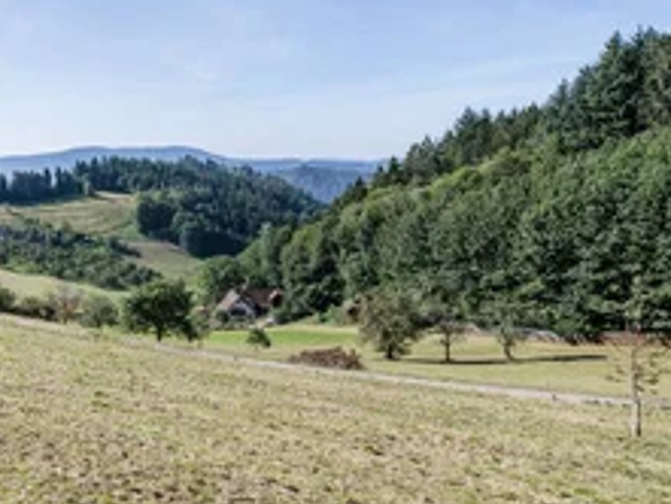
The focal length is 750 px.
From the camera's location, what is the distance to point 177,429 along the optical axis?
1645cm

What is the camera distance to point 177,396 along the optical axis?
21.9 meters

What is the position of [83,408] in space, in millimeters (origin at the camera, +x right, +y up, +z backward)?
(-5858, -3648, -17168)

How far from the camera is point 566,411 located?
32043 millimetres

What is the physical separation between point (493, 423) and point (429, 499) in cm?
1194

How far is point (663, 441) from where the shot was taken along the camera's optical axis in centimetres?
2435

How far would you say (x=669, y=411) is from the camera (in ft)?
114

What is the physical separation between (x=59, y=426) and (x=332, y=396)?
49.6 feet

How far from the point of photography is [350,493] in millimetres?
13162

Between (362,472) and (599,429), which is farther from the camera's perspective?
(599,429)

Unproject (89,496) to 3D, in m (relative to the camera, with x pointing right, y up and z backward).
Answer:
(-3.44, -3.42, -10.32)

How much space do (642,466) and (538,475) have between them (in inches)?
168

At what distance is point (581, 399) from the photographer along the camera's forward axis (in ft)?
130

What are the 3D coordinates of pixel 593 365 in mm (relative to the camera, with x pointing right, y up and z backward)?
(23364, -10486, -68669)

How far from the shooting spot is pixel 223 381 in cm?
2833

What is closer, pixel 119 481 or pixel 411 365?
pixel 119 481

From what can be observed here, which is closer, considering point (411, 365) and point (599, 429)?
point (599, 429)

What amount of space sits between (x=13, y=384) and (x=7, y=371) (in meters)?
2.03

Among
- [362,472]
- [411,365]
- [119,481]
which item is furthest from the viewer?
[411,365]

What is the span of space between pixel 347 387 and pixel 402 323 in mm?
41789

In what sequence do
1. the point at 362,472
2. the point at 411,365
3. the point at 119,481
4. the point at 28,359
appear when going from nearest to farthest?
the point at 119,481
the point at 362,472
the point at 28,359
the point at 411,365

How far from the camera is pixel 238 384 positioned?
28.2m

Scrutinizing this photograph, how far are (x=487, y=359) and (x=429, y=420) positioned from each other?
55.8 metres
